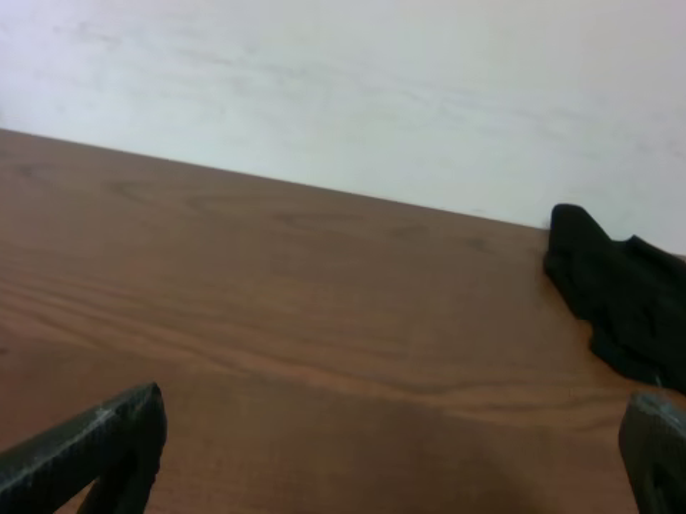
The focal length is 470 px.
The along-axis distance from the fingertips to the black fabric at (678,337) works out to 286 mm.
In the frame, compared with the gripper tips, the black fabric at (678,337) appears higher.
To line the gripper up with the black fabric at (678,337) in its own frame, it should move 262 mm right and 175 mm down.
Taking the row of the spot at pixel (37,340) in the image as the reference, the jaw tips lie below it.
